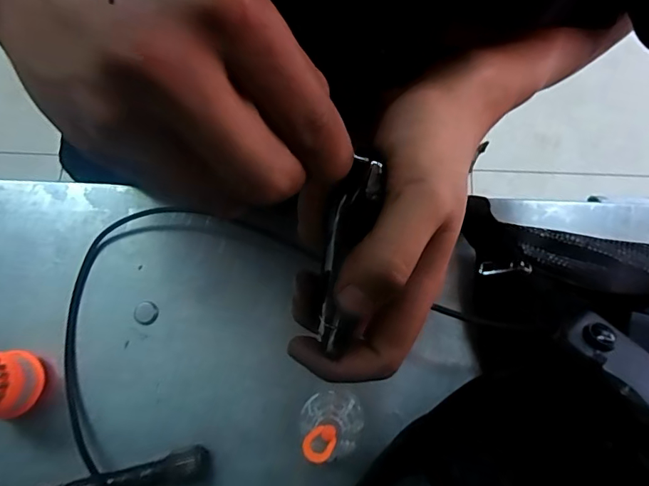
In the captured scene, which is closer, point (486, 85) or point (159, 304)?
point (486, 85)

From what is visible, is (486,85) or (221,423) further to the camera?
(221,423)

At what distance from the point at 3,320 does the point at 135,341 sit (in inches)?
4.64

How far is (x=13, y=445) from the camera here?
0.413 m

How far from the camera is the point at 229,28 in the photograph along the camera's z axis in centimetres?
12.4

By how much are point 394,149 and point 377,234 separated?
35 mm

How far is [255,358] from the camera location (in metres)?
0.417

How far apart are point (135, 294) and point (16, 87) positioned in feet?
4.590

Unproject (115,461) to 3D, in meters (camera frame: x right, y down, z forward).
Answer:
(-0.165, 0.173, 0.401)

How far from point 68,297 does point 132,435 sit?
13.3 centimetres

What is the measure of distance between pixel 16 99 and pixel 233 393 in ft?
4.747

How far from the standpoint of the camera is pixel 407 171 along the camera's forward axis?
0.173m

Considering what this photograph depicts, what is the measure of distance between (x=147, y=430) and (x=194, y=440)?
40mm

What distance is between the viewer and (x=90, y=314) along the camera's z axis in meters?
0.434

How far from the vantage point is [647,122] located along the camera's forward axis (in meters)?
1.420

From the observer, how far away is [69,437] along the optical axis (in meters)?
0.410

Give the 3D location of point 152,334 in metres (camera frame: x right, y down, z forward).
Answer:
(-0.148, 0.078, 0.428)

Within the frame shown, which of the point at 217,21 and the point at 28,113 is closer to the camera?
the point at 217,21

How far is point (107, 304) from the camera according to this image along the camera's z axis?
1.430 ft

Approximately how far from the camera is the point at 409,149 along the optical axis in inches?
6.92

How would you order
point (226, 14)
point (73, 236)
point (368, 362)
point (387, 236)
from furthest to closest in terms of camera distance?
point (73, 236) > point (368, 362) > point (387, 236) > point (226, 14)

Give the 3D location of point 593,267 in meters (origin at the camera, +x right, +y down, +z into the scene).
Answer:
(0.207, 0.019, 0.356)

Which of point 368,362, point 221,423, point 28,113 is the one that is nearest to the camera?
point 368,362
